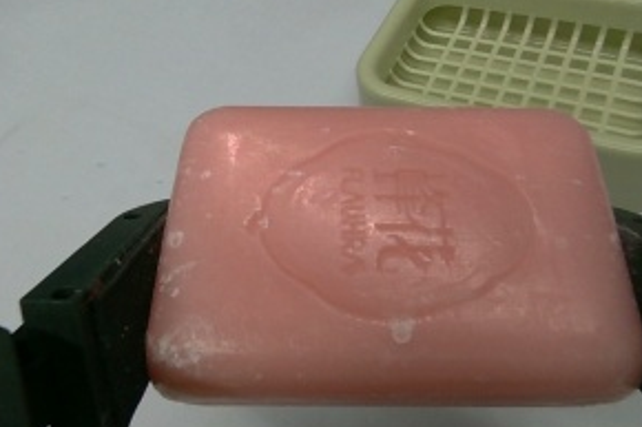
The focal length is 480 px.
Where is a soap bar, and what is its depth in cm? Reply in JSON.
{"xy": [392, 262], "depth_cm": 7.3}
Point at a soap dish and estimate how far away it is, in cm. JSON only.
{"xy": [490, 40], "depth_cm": 21.5}
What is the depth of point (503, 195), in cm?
7.8
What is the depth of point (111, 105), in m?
0.26
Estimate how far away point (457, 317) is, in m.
0.07
